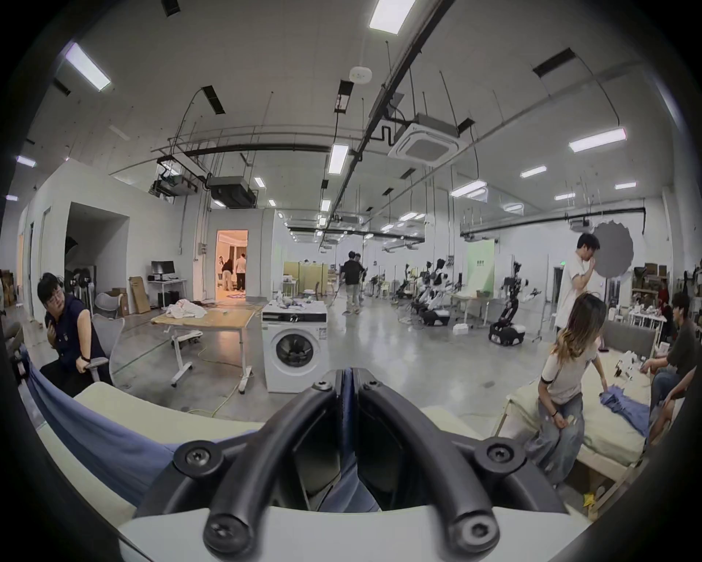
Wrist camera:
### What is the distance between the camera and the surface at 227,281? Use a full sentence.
Looking through the camera, the surface at 227,281 is about 6.28 meters away.

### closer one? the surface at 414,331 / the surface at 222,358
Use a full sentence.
Between the surface at 414,331 and the surface at 222,358, the one that comes first in depth is the surface at 222,358.

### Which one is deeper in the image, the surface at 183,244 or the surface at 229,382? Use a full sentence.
Between the surface at 229,382 and the surface at 183,244, the object deeper in the scene is the surface at 183,244.

